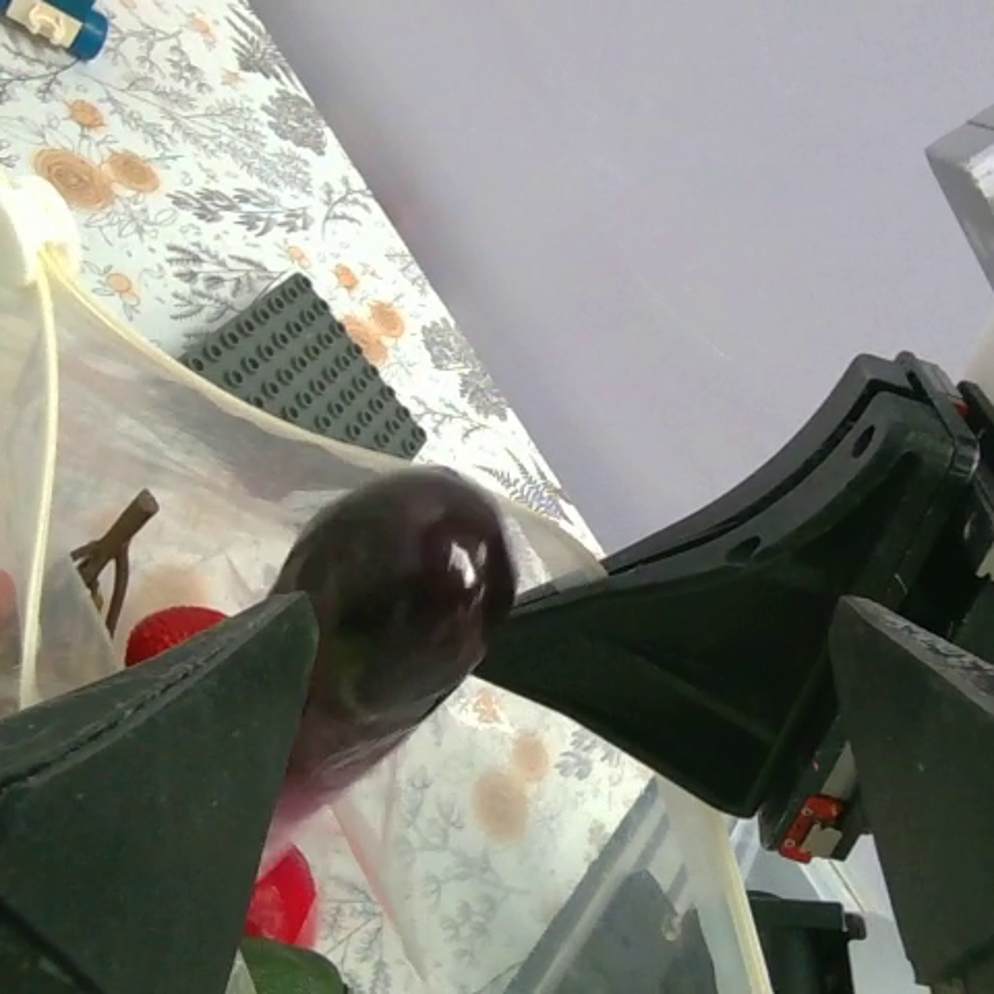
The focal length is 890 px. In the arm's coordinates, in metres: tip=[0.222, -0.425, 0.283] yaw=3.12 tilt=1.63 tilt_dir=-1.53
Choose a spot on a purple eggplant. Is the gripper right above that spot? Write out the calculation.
Purple eggplant: at (402, 568)
Going straight down, the gripper lands at: (408, 711)
Gap right in the image ≈ -0.019 m
Gap up in the image ≈ 0.012 m
Image right, in the arm's axes = (cos(yaw), sin(yaw)) = (cos(3.12), sin(3.12)) = (-1.000, 0.022)
Image up, in the arm's axes = (-sin(yaw), cos(yaw)) = (-0.022, -1.000)
Move = gap right · image right + gap up · image up = -0.019 · (-1.000, 0.022) + 0.012 · (-0.022, -1.000) = (0.019, -0.012) m
Goal = tip + move = (0.222, -0.425) + (0.019, -0.012) = (0.241, -0.437) m
Distance to move = √(0.019² + (-0.012)²) = 0.022 m
Lined up (within 0.02 m)? 0.022 ≥ 0.02, so no
